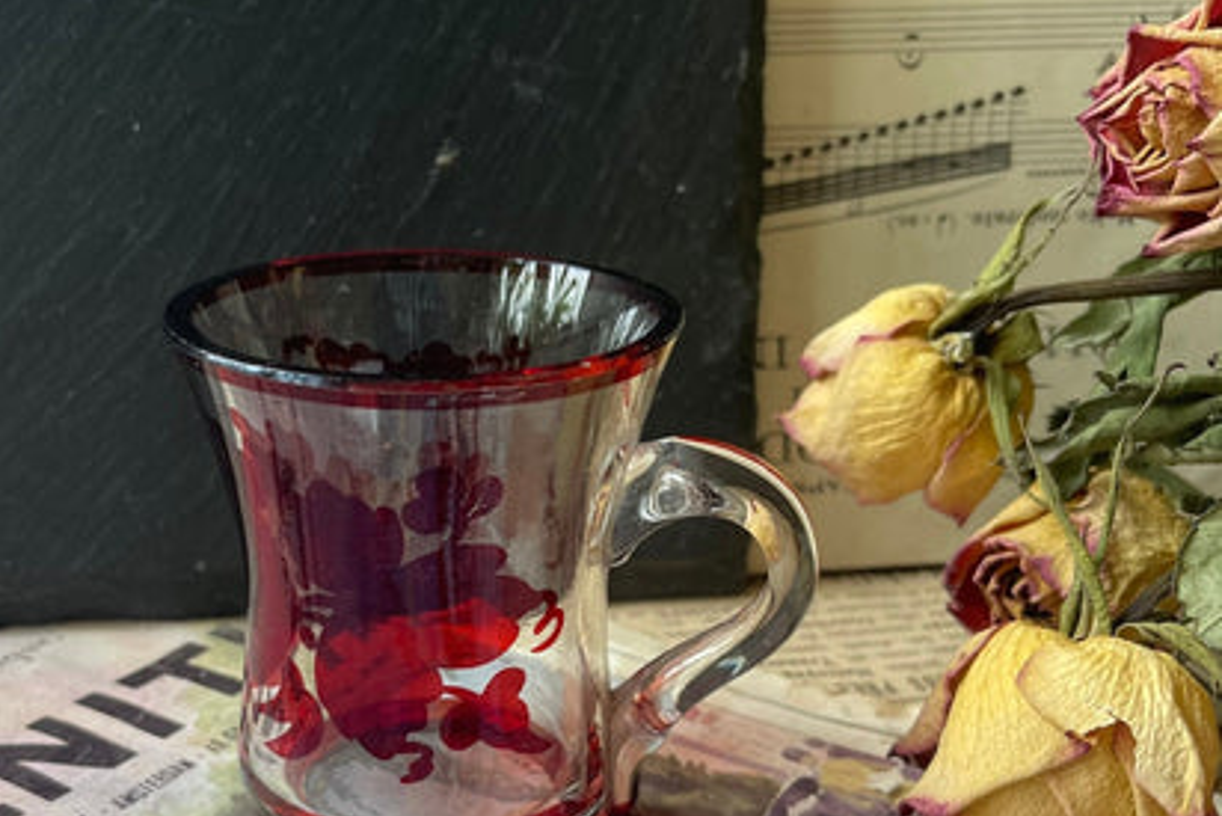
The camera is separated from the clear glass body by 29.0 cm.
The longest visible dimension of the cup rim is 5.9 cm.
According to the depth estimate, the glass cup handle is 31.0 cm from the camera.
